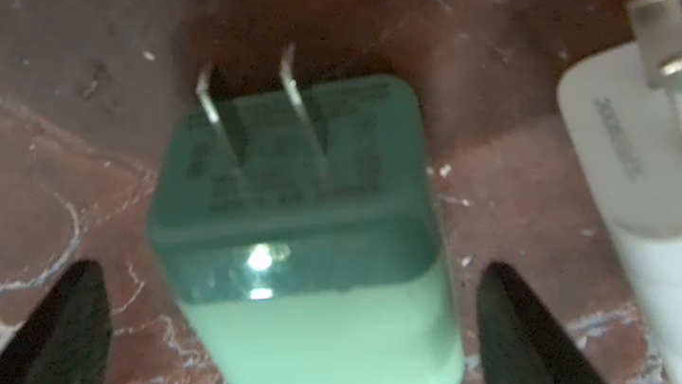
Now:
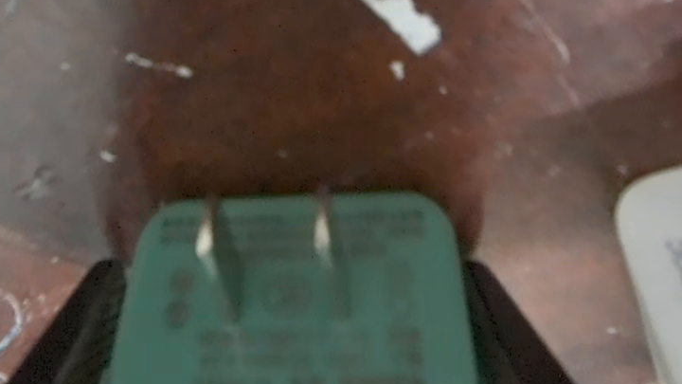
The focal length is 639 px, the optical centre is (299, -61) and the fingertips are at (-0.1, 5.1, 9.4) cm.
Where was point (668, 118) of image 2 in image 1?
[591, 2]
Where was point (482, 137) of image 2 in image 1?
[442, 25]
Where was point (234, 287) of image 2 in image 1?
[240, 147]
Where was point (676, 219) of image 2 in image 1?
[604, 84]
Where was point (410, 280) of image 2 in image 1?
[374, 125]
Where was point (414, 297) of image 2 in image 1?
[376, 135]
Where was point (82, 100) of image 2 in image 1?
[131, 4]
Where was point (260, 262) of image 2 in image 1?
[260, 129]
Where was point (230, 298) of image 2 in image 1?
[237, 153]
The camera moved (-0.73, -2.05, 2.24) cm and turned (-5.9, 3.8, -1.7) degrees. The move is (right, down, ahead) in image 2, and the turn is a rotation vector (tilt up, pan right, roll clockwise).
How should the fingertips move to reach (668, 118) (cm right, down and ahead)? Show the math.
Same point in image 1: (591, 2)
Lens distortion: small
Without the rotation = (591, 2) rotated by (5.9, -3.8, 1.7) degrees = (539, -57)
Parallax in y = -57 − 118 = -175 px
Pixels from centre = -57 − (-61) = 4 px
Depth = (focal length × move down − pixels from centre × move ahead) / parallax = (639 × (-2.05) − 4 × 2.24) / (-175) = (-1309.95 − 8.96) / (-175) = -1318.91 / (-175) = 7.5 cm
Right of the camera = (x − centre x) × depth / focal length = (668 − 299) × 7.5 / 639 = 4.3 cm
Down from the camera = (y − centre y) × depth / focal length = (118 − (-61)) × 7.5 / 639 = 2.1 cm
Offset = (right, down, depth) − fingertips = (4.3, 2.1, 7.5) − (-0.1, 5.1, 9.4) = (4.4, -3.0, -1.9) cm
Between the fingers? no
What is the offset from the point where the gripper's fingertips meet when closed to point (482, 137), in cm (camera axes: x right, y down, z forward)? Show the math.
Same point in image 1: (442, 25)
Lens distortion: small
Without the rotation = (442, 25) rotated by (5.9, -3.8, 1.7) degrees = (395, -38)
Parallax in y = -38 − 137 = -175 px
Pixels from centre = -38 − (-61) = 23 px
Depth = (focal length × move down − pixels from centre × move ahead) / parallax = (639 × (-2.05) − 23 × 2.24) / (-175) = (-1309.95 − 51.52) / (-175) = -1361.47 / (-175) = 7.8 cm
Right of the camera ≈ 2.2 cm
Down from the camera ≈ 2.2 cm
Offset = (right, down, depth) − fingertips = (2.2, 2.2, 7.8) − (-0.1, 5.1, 9.4) = (2.3, -2.9, -1.6) cm
Between the fingers? no
